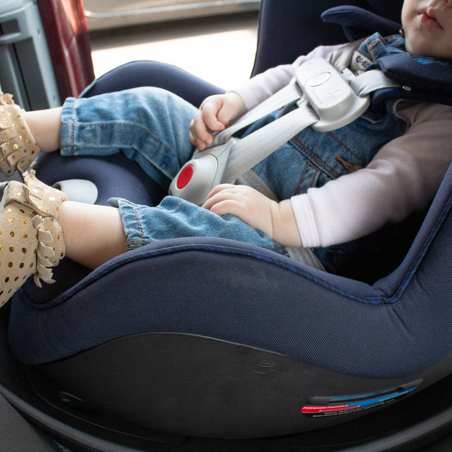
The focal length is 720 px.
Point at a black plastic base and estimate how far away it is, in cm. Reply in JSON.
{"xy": [210, 388], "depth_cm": 74.3}
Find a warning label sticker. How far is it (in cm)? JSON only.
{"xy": [352, 405], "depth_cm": 77.5}
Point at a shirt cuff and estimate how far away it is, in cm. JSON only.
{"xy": [305, 221], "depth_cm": 79.8}
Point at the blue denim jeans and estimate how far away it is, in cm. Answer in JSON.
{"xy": [172, 149], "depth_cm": 96.1}
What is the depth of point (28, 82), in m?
1.218
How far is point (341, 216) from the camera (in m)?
0.800
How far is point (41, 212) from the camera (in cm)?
73.8
